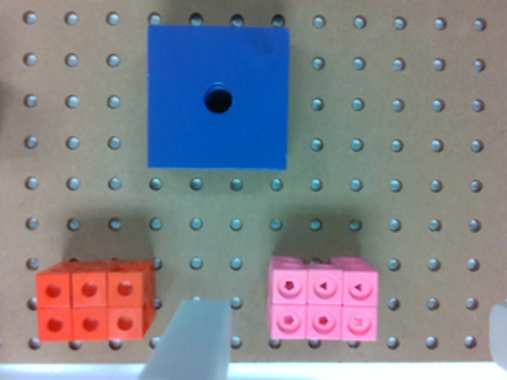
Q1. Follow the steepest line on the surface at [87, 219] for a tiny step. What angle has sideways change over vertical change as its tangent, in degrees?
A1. 90

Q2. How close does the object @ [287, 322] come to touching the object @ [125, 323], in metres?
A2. 0.07

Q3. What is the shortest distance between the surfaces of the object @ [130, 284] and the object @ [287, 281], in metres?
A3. 0.07

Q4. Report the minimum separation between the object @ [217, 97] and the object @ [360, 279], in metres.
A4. 0.07

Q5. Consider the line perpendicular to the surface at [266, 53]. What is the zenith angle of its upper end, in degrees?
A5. 1

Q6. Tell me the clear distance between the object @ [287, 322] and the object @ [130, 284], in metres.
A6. 0.07

